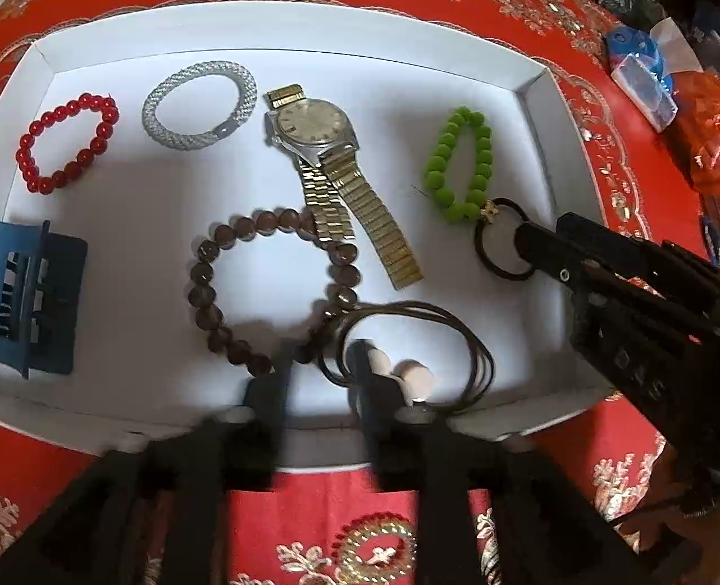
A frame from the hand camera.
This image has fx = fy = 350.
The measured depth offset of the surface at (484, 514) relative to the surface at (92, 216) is 3cm.
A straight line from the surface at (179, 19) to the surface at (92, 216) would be 12cm long.
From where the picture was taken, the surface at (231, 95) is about 15cm away.
